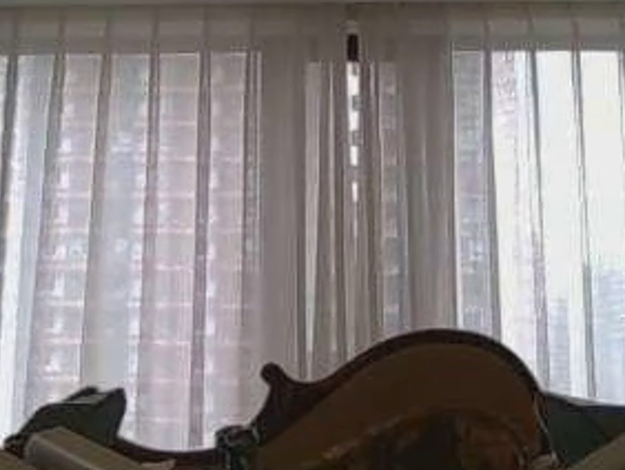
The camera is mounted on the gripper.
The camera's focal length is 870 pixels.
Operator: So how far away from us is pixel (54, 156) in this picture? Give it in m. Roughly is fine. Tell me briefly.
Robot: About 3.3 metres.
Operator: How long would a straight line from pixel (83, 38) to pixel (14, 404) be? Give it in m. Roughly is fine. Tell me briefly.
Robot: About 1.4 metres, straight-line.
Operator: Need depth of pixel (149, 191) from the camera. Give it in m. Roughly is fine. Tell me briefly.
Robot: Approximately 3.3 metres.
